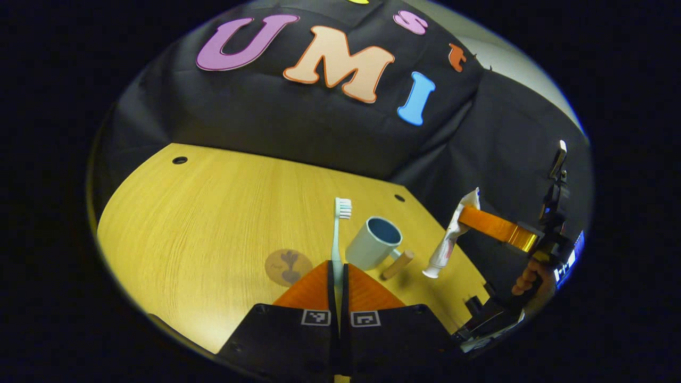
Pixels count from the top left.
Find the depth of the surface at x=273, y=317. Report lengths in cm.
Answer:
Around 5.6 cm
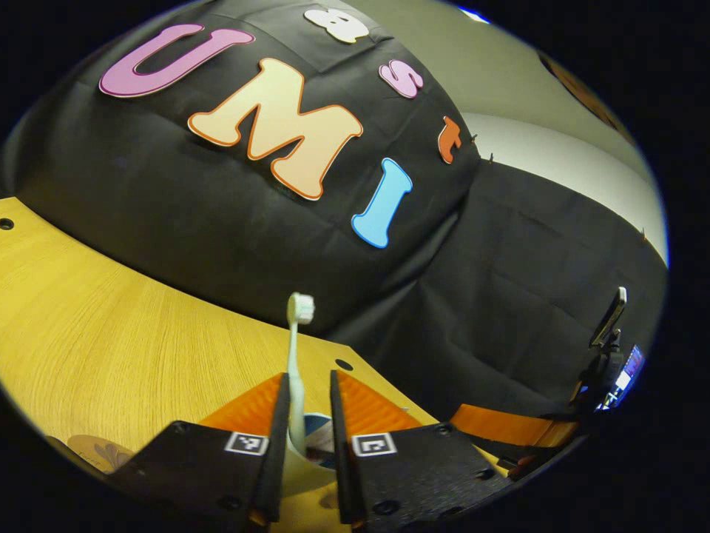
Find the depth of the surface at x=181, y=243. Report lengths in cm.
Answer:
Around 38.2 cm
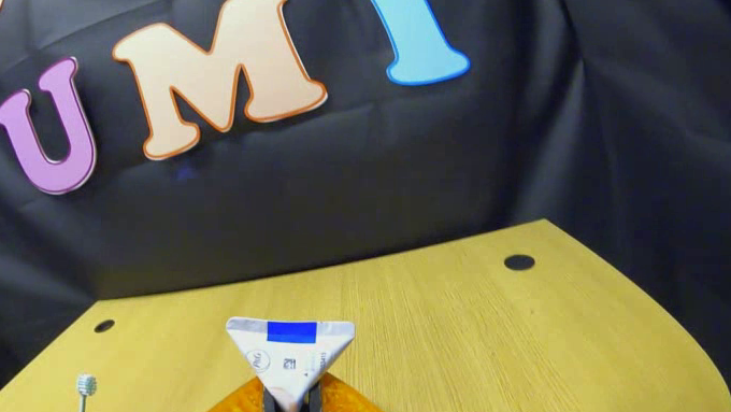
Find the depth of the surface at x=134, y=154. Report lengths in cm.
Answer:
Around 58.2 cm
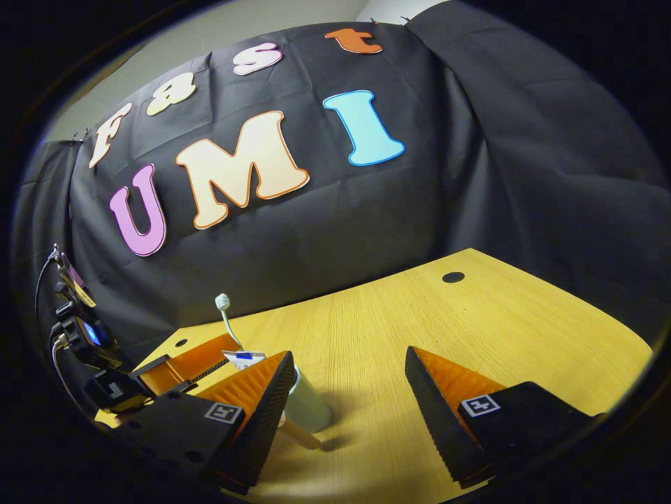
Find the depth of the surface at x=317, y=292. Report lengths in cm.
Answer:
Around 63.5 cm
